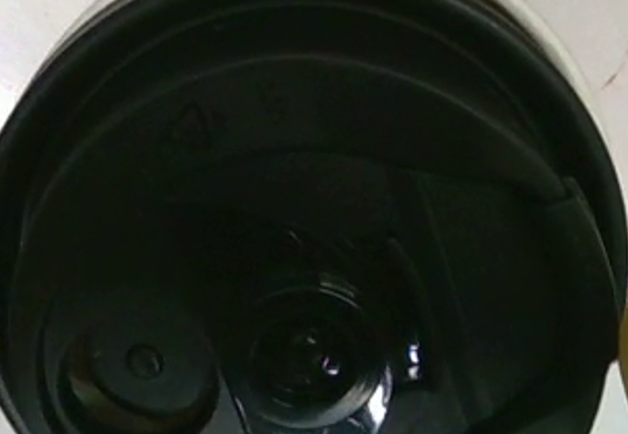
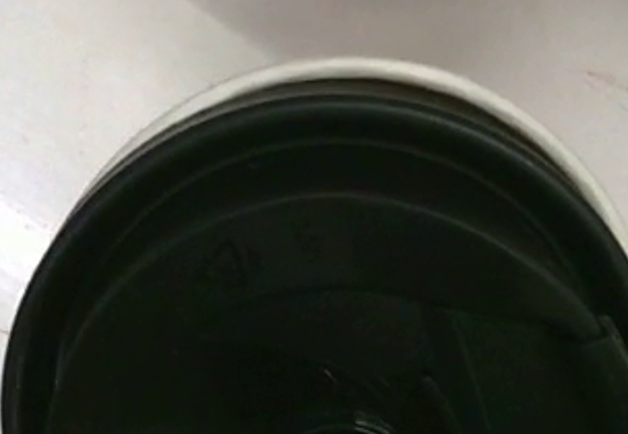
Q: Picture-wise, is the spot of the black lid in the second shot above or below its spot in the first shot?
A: below
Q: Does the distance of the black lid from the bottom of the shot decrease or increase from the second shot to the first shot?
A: increase
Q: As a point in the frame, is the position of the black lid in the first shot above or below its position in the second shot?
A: above
